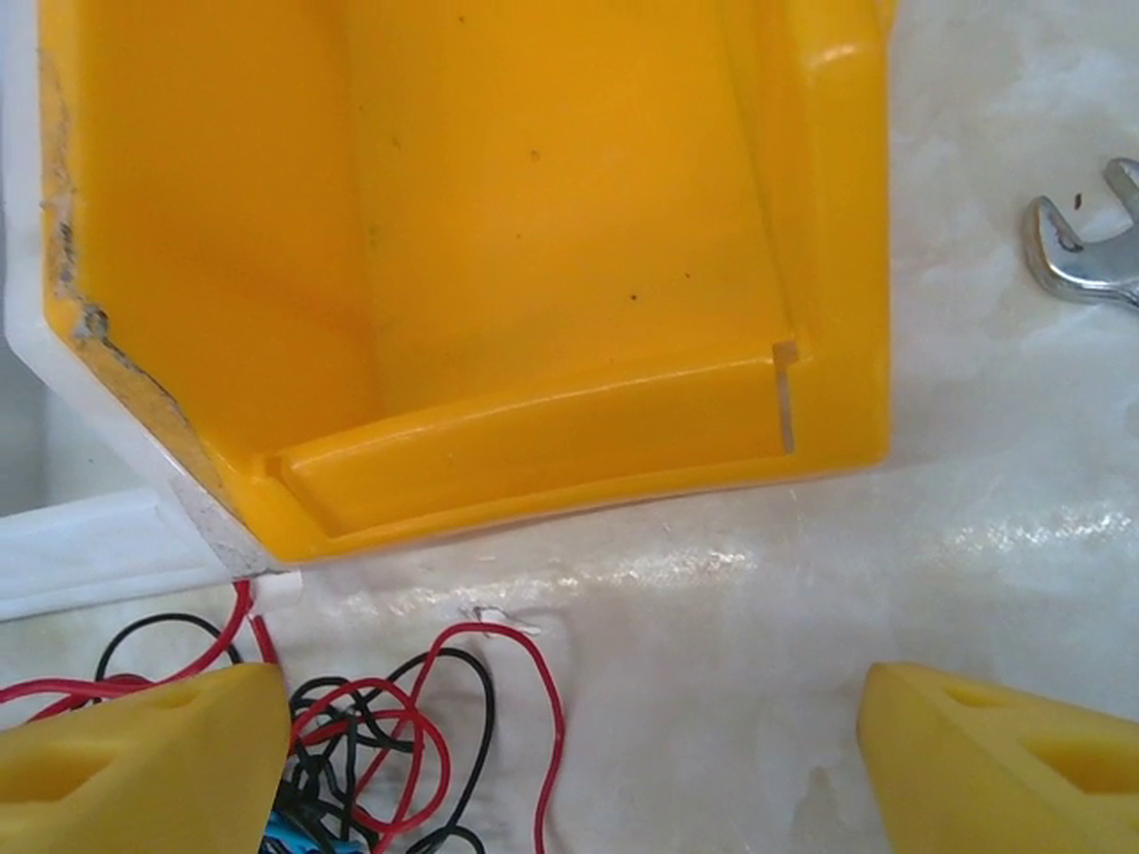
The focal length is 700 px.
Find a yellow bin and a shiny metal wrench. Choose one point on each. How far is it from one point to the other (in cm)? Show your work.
Yellow bin: at (837, 232), depth ≈ 8.7 cm
Shiny metal wrench: at (1086, 249), depth ≈ 12.8 cm
Difference in the image plane ≈ 6.3 cm
Depth difference = 12.8 - 8.7 = 4.1 cm
Total distance = √(difference in the image plane² + depth difference²) = √(6.3² + 4.1²) = 7.5 cm
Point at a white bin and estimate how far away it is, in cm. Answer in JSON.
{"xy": [89, 552], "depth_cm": 15.5}
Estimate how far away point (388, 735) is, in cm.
16.4
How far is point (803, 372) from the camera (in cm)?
10.4
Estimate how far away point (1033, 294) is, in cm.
13.5
